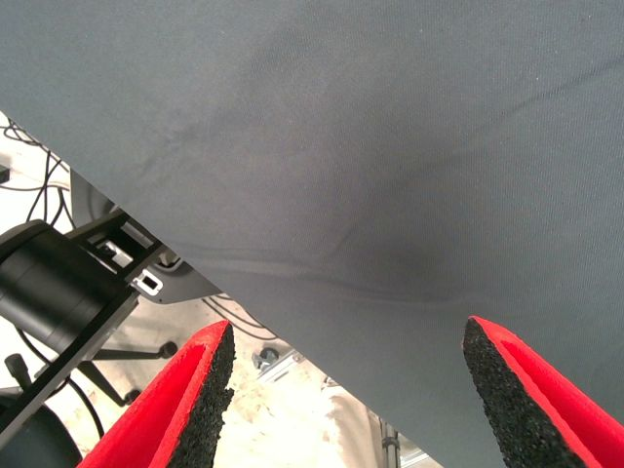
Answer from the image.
Q1. Find the depth of the spot at (60, 92). Report lengths in mm. Tell me briefly.
A1. 209 mm or so.

Q2. Guess how far the spot at (248, 233) is from the lens. Report lengths in mm. Tell me briefly.
A2. It's 237 mm away.

Q3. Where along the depth axis is the spot at (49, 73), counting from the camera? Report lengths in mm. Tell me briefly.
A3. Roughly 205 mm from the viewpoint.

Q4. Could you estimate how far the spot at (589, 92) is from the camera? Report lengths in mm. Tell me briefly.
A4. It's 181 mm away.

Q5. Could you estimate how far the spot at (476, 43) is from the camera? Report lengths in mm. Tell me briefly.
A5. Looks like 177 mm.

Q6. Is the spot at (459, 320) more in the foreground than the spot at (255, 424)?
A6. Yes.

